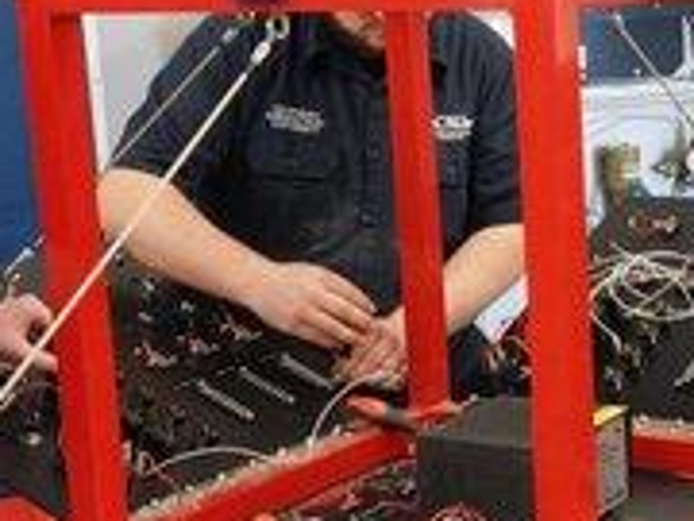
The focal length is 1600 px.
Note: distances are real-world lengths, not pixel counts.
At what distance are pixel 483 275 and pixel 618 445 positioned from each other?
569 mm

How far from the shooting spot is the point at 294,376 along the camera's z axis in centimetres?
206

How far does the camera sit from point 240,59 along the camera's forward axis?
7.48 ft

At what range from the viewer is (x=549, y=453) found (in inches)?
52.3

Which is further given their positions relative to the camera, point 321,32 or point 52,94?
point 321,32

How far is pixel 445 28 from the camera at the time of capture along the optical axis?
2.31 m

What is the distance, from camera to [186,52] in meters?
2.32

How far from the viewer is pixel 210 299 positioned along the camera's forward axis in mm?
2236

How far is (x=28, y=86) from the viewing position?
5.47 feet

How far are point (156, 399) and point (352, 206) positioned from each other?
0.46m

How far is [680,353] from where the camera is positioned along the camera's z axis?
198 centimetres

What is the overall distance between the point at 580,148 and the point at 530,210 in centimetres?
7

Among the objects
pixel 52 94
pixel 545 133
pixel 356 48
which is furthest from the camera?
pixel 356 48

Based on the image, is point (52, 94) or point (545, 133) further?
point (52, 94)

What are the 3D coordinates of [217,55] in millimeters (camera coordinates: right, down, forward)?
(-172, -279, 2243)

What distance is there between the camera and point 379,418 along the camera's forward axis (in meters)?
1.94

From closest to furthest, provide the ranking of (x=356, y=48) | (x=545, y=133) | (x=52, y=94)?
(x=545, y=133)
(x=52, y=94)
(x=356, y=48)

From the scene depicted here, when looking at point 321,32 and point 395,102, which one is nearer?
point 395,102

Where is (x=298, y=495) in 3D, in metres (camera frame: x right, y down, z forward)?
(-0.05, 0.26, 1.82)

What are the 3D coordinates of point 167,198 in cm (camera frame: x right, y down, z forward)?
(-23, -8, 216)

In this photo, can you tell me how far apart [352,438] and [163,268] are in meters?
0.38

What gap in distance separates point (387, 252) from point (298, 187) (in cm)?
16

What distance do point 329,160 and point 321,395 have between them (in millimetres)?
407
